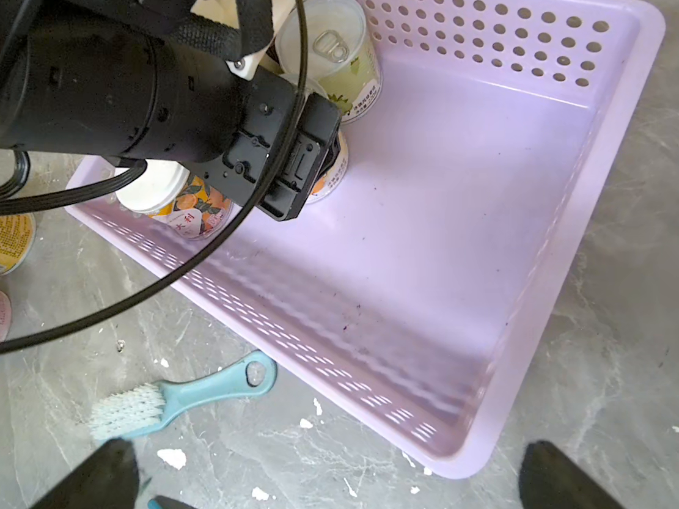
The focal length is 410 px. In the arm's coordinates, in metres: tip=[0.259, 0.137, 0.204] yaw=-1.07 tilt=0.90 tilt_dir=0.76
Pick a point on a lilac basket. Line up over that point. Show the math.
Lilac basket: at (395, 294)
Going straight down, the gripper lands at: (395, 438)
Error right in the picture ≈ -0.006 m
Error up in the picture ≈ 0.085 m
Picture right, in the arm's axes = (cos(yaw), sin(yaw)) = (cos(-1.07), sin(-1.07)) = (0.480, -0.877)
Picture up, in the arm's axes = (-sin(yaw), cos(yaw)) = (0.877, 0.480)
Move = error right * picture right + error up * picture up = -0.006 * (0.480, -0.877) + 0.085 * (0.877, 0.480) = (0.072, 0.046) m
Goal = tip + move = (0.259, 0.137) + (0.072, 0.046) = (0.331, 0.183) m
Distance to move = sqrt(0.072^2 + 0.046^2) = 0.085 m
Lined up before the move (within 0.02 m)? 0.085 >= 0.02, so no
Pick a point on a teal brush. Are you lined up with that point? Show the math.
Teal brush: at (139, 412)
Going straight down, the gripper lands at: (395, 438)
Error right in the picture ≈ -0.209 m
Error up in the picture ≈ 0.010 m
Picture right, in the arm's axes = (cos(yaw), sin(yaw)) = (cos(-1.07), sin(-1.07)) = (0.480, -0.877)
Picture up, in the arm's axes = (-sin(yaw), cos(yaw)) = (0.877, 0.480)
Move = error right * picture right + error up * picture up = -0.209 * (0.480, -0.877) + 0.010 * (0.877, 0.480) = (-0.092, 0.188) m
Goal = tip + move = (0.259, 0.137) + (-0.092, 0.188) = (0.167, 0.325) m
Distance to move = sqrt((-0.092)^2 + 0.188^2) = 0.209 m
Lined up (within 0.02 m)? 0.209 >= 0.02, so no
